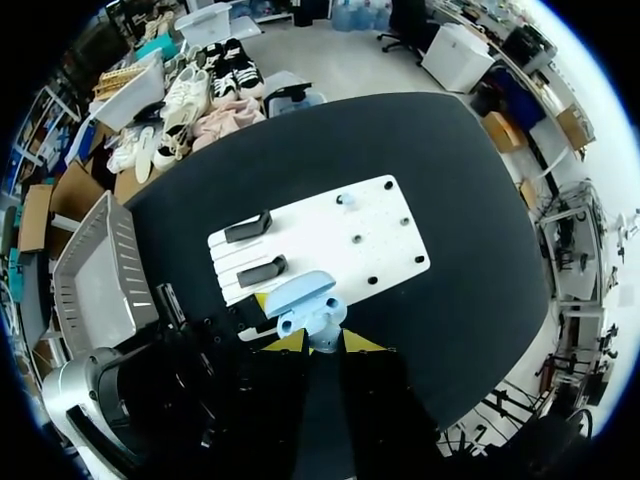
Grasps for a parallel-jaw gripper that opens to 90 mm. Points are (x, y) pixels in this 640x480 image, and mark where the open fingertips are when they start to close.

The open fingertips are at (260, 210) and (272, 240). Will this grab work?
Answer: Yes

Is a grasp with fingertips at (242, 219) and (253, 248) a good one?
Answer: Yes

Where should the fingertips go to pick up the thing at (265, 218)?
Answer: [[247, 218], [256, 245]]

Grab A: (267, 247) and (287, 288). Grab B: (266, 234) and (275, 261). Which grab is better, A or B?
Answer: A

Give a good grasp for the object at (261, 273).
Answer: [[259, 258], [271, 287]]

